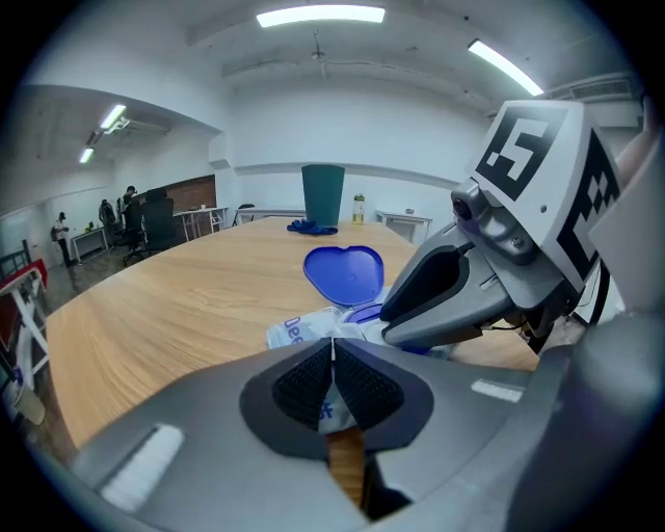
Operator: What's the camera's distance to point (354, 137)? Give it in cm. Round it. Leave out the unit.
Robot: 210
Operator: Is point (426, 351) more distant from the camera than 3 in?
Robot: yes
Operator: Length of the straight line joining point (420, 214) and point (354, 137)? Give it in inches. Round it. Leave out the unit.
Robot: 68
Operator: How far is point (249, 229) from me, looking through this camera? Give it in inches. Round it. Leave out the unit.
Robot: 25
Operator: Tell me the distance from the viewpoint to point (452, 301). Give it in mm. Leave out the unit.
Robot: 83
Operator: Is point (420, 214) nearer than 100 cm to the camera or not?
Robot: no
